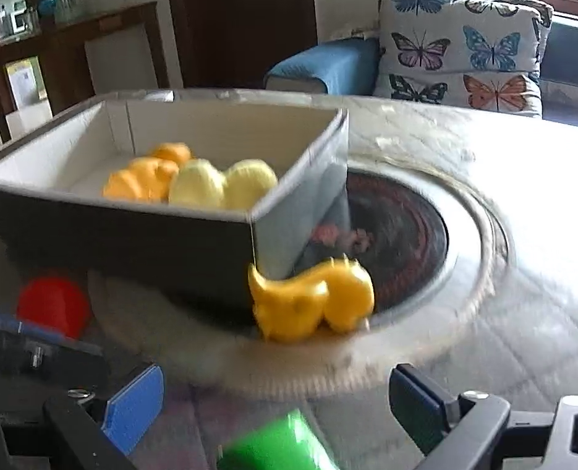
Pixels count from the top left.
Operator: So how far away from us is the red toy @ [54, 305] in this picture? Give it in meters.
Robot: roughly 0.268 meters
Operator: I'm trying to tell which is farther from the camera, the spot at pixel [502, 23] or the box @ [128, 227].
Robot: the spot at pixel [502, 23]
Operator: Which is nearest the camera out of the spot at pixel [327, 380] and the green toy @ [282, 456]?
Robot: the green toy @ [282, 456]
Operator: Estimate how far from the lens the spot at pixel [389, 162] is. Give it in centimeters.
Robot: roughly 45.5 centimeters
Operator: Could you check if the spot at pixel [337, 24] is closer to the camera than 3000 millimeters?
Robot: yes
